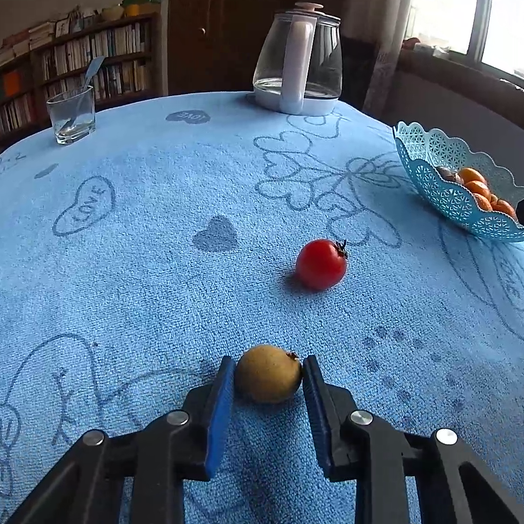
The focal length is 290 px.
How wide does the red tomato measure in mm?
That'd be about 29 mm.
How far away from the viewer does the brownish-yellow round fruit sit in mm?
Approximately 111 mm.
